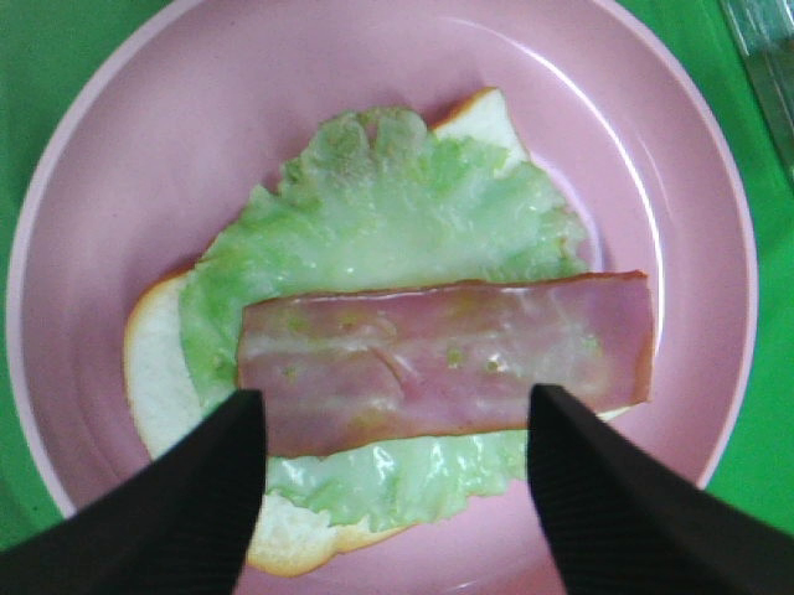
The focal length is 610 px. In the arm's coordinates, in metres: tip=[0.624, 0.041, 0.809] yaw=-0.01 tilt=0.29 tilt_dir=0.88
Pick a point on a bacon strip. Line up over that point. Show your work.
Bacon strip: pixel (354, 371)
Going straight down, the gripper lands at: (357, 361)
Error right in the picture ≈ 0.000 m
Error up in the picture ≈ -0.003 m
Picture right, in the arm's axes = (cos(yaw), sin(yaw)) = (cos(-0.01), sin(-0.01)) = (1.000, -0.010)
Picture up, in the arm's axes = (-sin(yaw), cos(yaw)) = (0.010, 1.000)
Move = error right × picture right + error up × picture up = 0.000 × (1.000, -0.010) + (-0.003) × (0.010, 1.000) = (0.000, -0.003) m
New position = tip + move = (0.624, 0.041) + (0.000, -0.003) = (0.624, 0.038) m
Distance to move = √(0.000² + (-0.003)²) = 0.003 m
Lined up already (within 0.02 m)? 0.003 < 0.02, so yes
